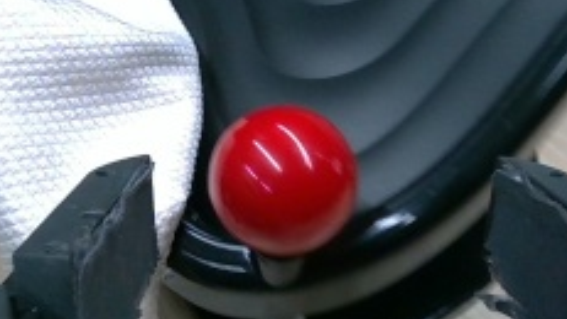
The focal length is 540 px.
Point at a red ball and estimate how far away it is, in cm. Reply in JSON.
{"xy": [283, 177], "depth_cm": 10.5}
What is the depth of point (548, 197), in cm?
8.2
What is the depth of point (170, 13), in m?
0.188
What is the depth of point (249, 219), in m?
0.108
